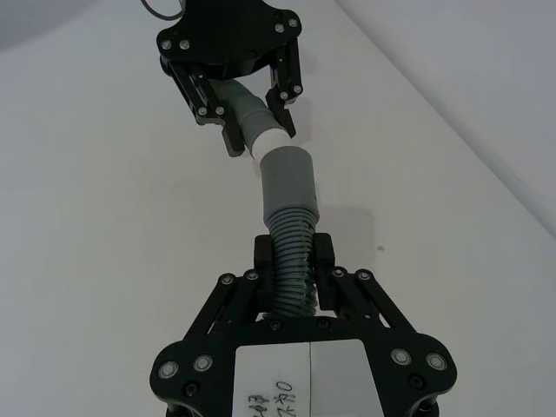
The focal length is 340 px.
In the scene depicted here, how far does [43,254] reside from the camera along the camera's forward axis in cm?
29.7

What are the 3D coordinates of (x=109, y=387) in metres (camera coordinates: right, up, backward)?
(-0.123, -0.130, -0.244)

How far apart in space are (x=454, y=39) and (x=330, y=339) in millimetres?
410

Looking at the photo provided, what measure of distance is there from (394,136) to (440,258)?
146mm

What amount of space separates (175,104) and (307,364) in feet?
1.169

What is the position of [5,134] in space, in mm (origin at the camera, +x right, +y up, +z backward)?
(-297, 80, -366)

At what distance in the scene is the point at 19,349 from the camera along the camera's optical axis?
257 mm

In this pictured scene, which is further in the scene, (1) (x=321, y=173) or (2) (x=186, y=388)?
(1) (x=321, y=173)

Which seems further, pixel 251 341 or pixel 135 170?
pixel 135 170

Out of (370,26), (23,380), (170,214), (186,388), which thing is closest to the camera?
(186,388)

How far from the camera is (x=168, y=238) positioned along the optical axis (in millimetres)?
307

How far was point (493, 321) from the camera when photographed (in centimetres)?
27.6

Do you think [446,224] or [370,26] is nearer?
[446,224]

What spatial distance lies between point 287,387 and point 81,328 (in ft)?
0.763

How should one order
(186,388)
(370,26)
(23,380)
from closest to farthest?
(186,388) → (23,380) → (370,26)

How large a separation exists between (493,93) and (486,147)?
0.192 ft

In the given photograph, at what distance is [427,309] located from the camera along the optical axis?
27.9 centimetres

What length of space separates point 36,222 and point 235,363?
0.971 feet

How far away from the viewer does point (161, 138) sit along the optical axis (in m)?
0.366

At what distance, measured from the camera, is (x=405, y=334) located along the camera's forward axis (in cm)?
11.7

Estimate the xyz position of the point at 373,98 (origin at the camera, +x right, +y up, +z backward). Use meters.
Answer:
(0.113, 0.132, -0.408)

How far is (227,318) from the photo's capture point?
0.131 m

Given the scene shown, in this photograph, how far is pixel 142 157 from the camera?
1.156 feet
